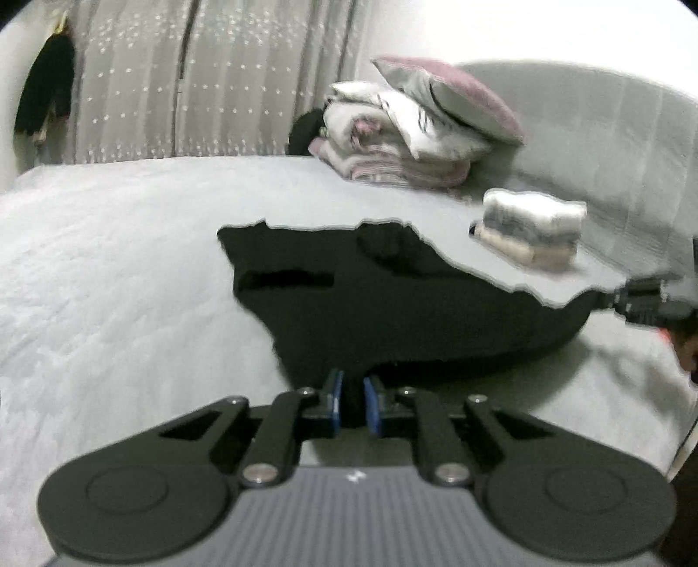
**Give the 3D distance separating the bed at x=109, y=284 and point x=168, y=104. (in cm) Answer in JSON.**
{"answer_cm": 236.7}

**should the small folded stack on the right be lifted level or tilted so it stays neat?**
level

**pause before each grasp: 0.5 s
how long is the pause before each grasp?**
the pause before each grasp is 0.5 s.

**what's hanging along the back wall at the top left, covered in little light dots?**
grey curtains

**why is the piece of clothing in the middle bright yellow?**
it isn't yellow, it's black.

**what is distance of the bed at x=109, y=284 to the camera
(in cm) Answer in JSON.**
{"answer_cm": 29.4}

